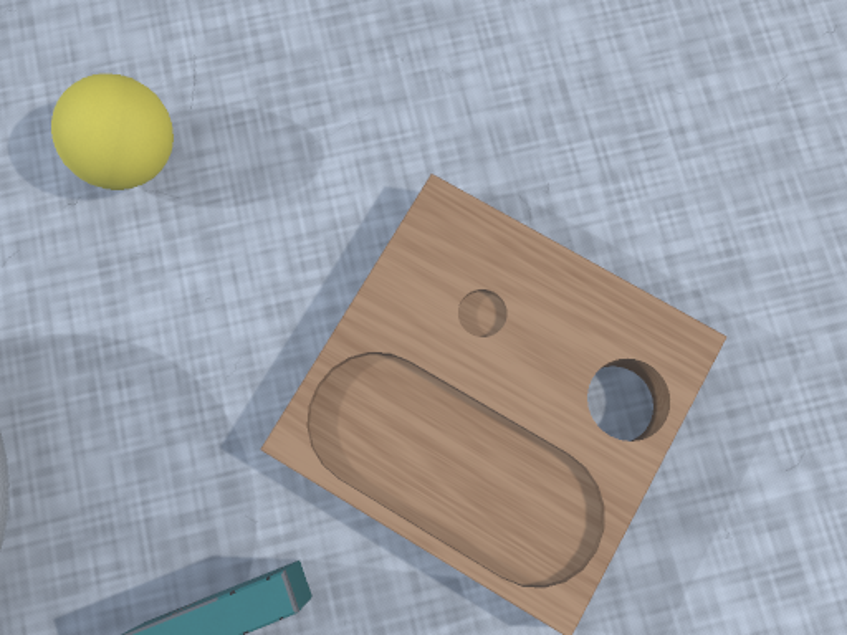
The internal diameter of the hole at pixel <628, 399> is 0.03 m.
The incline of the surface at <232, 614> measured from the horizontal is 0°.
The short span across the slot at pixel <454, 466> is 0.04 m.
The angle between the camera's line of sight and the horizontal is 79°.
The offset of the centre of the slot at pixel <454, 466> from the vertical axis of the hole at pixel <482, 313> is 0.05 m.
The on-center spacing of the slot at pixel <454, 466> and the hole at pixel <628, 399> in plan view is 0.06 m.
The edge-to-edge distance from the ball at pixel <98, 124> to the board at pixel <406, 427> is 0.08 m.
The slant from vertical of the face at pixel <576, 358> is 90°.
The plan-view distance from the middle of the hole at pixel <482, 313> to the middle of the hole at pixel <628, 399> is 0.06 m.
